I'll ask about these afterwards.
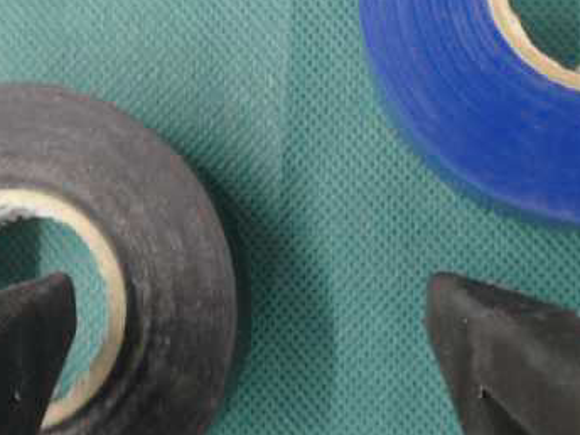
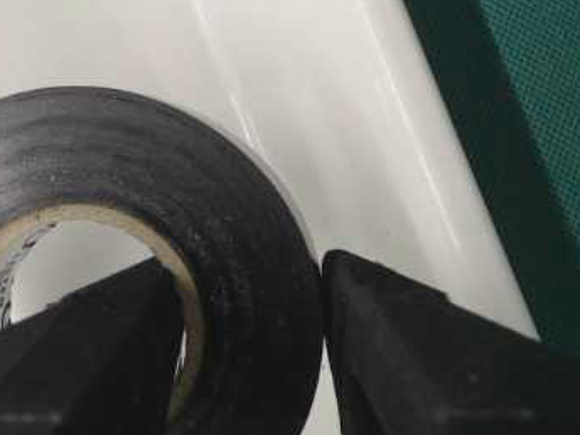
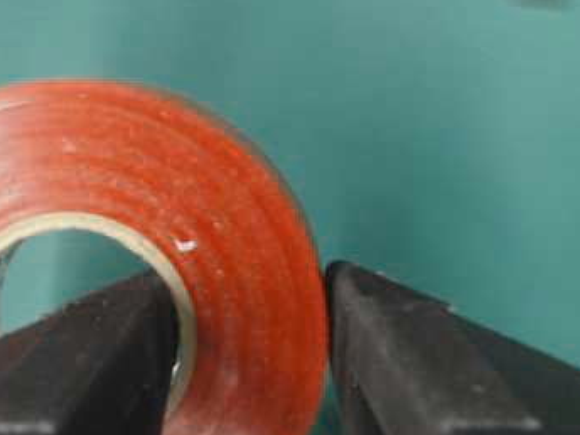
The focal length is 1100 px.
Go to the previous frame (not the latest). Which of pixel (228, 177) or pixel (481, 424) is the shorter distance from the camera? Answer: Of pixel (228, 177) and pixel (481, 424), the shallower in depth is pixel (481, 424).
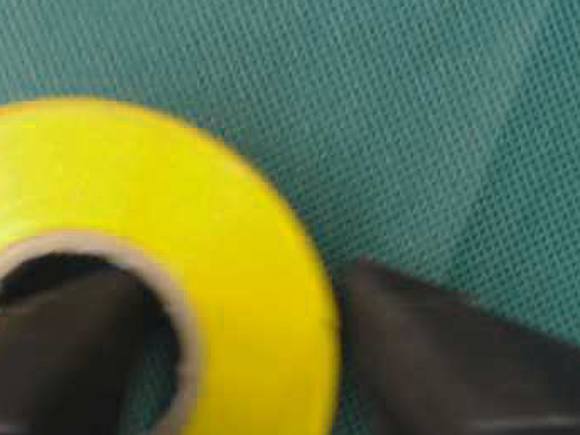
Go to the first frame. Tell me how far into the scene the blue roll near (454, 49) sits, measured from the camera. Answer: The distance from the camera to the blue roll near (454, 49) is 16.3 cm.
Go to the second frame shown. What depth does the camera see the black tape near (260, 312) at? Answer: The z-distance from the camera to the black tape near (260, 312) is 14.6 cm.
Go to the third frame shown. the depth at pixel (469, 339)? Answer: Pixel (469, 339) has a depth from the camera of 11.2 cm.
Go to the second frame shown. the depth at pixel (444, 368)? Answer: Along the camera's viewing axis, pixel (444, 368) is 10.4 cm out.
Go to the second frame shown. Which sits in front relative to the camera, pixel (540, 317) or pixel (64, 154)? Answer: In the depth comparison of pixel (540, 317) and pixel (64, 154), the closer one is pixel (64, 154).
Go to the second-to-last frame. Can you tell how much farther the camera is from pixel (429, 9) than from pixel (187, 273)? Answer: The range offset of pixel (429, 9) beyond pixel (187, 273) is 8.9 cm.
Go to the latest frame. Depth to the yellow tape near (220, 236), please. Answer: The depth of the yellow tape near (220, 236) is 14.2 cm.
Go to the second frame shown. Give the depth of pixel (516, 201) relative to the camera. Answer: From the lens, pixel (516, 201) is about 23.2 cm away.
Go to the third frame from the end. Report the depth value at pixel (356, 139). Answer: The z-distance from the camera to pixel (356, 139) is 20.4 cm.
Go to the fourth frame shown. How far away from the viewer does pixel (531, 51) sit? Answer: The distance from the camera to pixel (531, 51) is 17.6 cm.
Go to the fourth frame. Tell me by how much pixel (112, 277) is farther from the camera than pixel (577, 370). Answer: Taking pixel (577, 370) as the reference, pixel (112, 277) is farther away by 3.9 cm.
